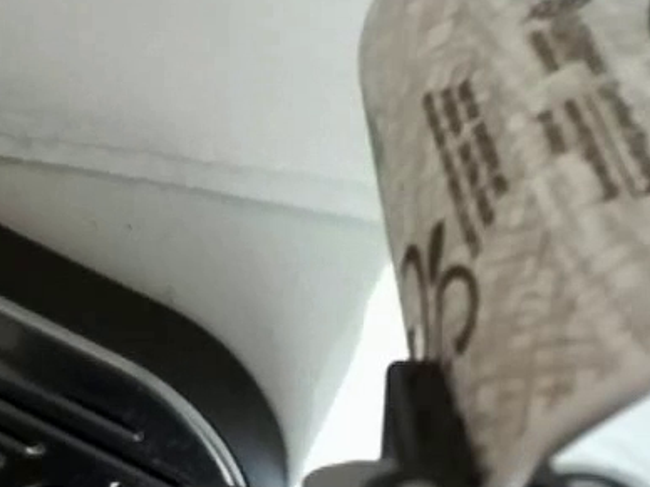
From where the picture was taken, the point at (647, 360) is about 5.1 inches away.
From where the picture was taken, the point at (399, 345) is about 13.7 inches away.
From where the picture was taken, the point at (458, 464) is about 5.5 inches away.
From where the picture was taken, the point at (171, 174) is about 13.2 inches away.
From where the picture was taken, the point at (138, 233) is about 13.7 inches away.
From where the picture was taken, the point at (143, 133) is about 13.1 inches away.
